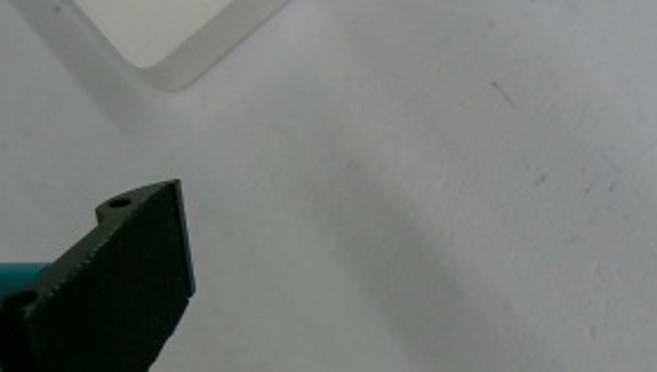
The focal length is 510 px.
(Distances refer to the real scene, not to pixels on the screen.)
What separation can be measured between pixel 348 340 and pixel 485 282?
5.9 centimetres

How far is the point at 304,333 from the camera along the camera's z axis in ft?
0.666

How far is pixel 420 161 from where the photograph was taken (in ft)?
0.676

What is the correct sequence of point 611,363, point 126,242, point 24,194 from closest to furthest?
point 126,242 < point 611,363 < point 24,194

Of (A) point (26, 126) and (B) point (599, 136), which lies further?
(A) point (26, 126)

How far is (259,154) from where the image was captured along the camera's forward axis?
0.695 feet

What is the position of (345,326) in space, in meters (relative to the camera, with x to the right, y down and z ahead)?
(0.007, 0.055, 0.202)

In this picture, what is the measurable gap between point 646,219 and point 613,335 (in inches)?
1.92

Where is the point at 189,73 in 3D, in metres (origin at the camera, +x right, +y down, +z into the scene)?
(-0.056, -0.046, 0.210)

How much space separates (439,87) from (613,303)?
11.2 centimetres

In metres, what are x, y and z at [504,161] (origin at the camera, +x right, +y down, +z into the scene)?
(0.072, -0.010, 0.203)

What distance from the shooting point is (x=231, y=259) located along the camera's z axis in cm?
20.8

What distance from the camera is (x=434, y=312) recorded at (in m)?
0.199

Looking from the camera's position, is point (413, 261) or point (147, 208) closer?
point (147, 208)

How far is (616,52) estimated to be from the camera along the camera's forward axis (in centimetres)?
20.4

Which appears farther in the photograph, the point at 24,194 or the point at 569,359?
the point at 24,194

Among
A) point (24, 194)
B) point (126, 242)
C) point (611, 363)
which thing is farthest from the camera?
point (24, 194)

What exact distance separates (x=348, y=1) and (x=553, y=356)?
0.169 meters

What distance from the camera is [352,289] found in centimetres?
20.3

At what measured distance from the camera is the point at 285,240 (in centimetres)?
20.7

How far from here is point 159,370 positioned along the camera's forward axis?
0.675 ft

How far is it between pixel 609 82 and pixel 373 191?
0.110 m
